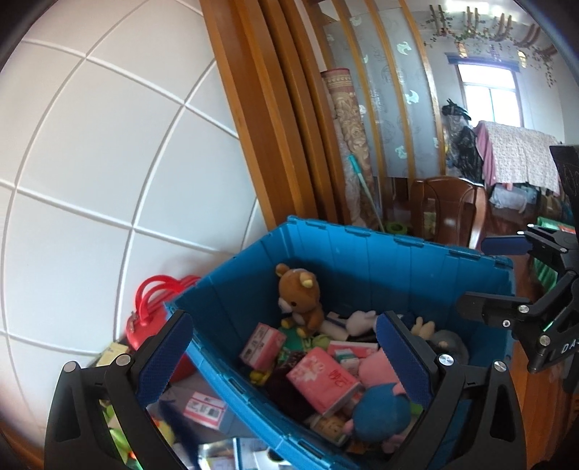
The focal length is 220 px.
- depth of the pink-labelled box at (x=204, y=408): 42cm.
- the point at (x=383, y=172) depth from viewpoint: 135cm.
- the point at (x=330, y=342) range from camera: 49cm.
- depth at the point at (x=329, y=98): 96cm.
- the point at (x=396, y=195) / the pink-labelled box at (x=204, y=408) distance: 166cm.
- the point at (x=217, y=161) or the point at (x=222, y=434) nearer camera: The point at (x=222, y=434).
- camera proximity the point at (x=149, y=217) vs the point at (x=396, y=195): The point at (x=149, y=217).
